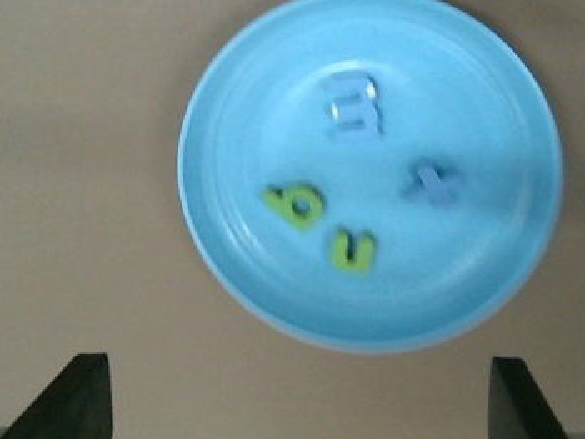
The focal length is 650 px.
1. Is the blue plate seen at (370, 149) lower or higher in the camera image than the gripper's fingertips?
higher
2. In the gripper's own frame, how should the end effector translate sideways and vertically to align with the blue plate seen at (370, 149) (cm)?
3 centimetres to the right, then 4 centimetres up
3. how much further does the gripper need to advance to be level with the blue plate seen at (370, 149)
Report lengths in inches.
8 inches
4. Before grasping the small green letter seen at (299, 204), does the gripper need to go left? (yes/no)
yes
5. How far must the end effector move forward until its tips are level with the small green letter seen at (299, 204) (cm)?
21 centimetres
